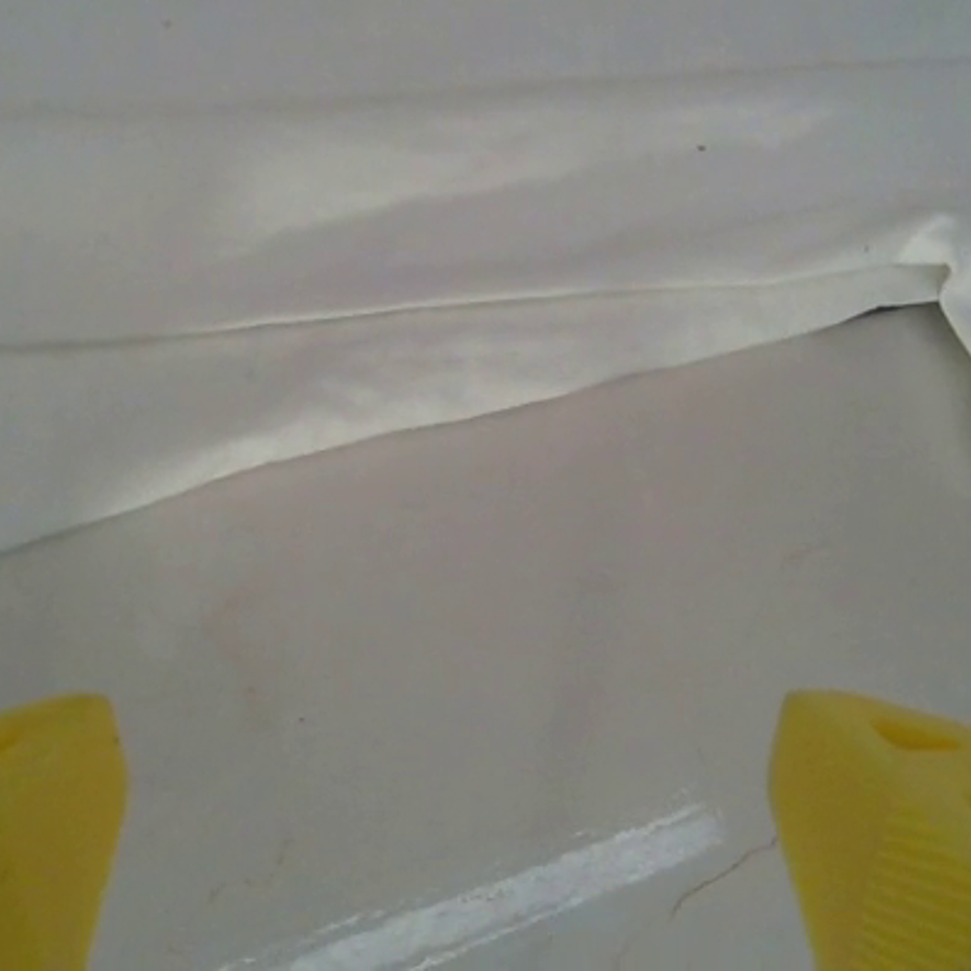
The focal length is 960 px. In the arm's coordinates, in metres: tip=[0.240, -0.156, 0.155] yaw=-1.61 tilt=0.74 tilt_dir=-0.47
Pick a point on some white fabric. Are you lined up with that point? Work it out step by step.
White fabric: pixel (81, 198)
Spot straight below the gripper: (233, 658)
Offset right in the picture: about -0.039 m
Offset up in the picture: about 0.108 m
Picture right, in the arm's axes = (cos(yaw), sin(yaw)) = (cos(-1.61), sin(-1.61)) = (-0.039, -0.999)
Picture up, in the arm's axes = (-sin(yaw), cos(yaw)) = (0.999, -0.039)
Move = offset right * picture right + offset up * picture up = -0.039 * (-0.039, -0.999) + 0.108 * (0.999, -0.039) = (0.109, 0.035) m
New position = tip + move = (0.240, -0.156) + (0.109, 0.035) = (0.349, -0.121) m
Distance to move = sqrt(0.109^2 + 0.035^2) = 0.114 m
Lined up (within 0.02 m)? 0.114 >= 0.02, so no
